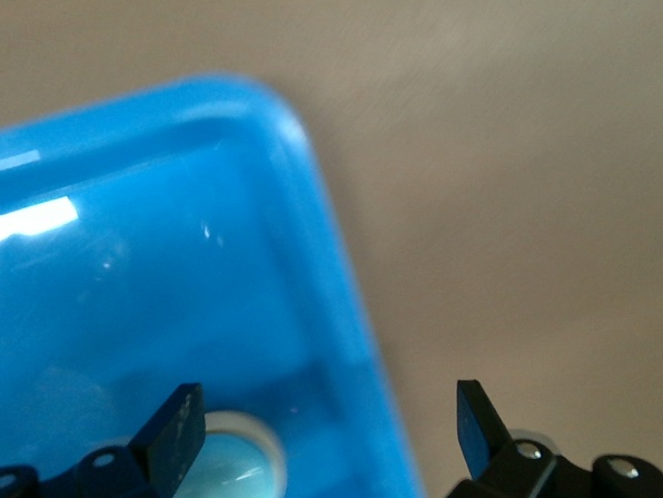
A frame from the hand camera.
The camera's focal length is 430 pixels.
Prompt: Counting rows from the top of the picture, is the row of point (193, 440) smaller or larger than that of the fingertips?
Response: larger

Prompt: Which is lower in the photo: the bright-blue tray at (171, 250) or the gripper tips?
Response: the gripper tips

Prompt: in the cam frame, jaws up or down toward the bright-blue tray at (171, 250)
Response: up

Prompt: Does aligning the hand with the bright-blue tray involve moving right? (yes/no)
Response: no

